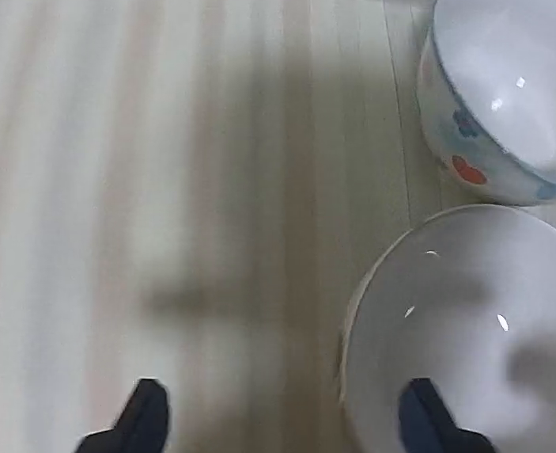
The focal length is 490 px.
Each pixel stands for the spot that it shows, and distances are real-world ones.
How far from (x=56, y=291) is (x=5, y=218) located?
0.147 feet

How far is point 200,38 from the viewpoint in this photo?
24.0 centimetres

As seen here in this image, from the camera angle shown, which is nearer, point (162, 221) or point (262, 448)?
point (262, 448)

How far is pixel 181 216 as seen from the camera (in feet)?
0.689

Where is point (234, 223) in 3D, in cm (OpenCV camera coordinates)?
(-1.9, -0.1, 21.1)

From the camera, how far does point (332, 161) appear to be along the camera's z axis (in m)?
0.225

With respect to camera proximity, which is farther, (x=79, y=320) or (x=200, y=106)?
(x=200, y=106)

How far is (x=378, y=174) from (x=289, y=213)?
4.7cm

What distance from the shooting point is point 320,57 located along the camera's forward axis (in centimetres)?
24.3

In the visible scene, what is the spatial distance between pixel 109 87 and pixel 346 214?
0.132 m

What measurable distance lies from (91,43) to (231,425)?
20.2cm

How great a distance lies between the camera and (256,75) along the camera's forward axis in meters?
0.236

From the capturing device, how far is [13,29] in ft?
0.767

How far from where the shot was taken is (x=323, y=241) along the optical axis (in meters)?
0.213

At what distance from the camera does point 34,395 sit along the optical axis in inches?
7.06

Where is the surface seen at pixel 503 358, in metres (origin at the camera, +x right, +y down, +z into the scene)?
(0.097, 0.055, 0.187)

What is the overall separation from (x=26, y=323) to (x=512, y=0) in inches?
10.87

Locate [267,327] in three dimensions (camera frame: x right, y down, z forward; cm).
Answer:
(-0.4, 4.2, 19.9)

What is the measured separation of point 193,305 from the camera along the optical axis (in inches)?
7.82

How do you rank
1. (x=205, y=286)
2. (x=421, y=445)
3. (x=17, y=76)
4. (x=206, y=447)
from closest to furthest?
(x=421, y=445) < (x=206, y=447) < (x=205, y=286) < (x=17, y=76)

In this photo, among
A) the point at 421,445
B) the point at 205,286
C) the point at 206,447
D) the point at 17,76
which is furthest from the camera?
the point at 17,76

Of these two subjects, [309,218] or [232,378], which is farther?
[309,218]
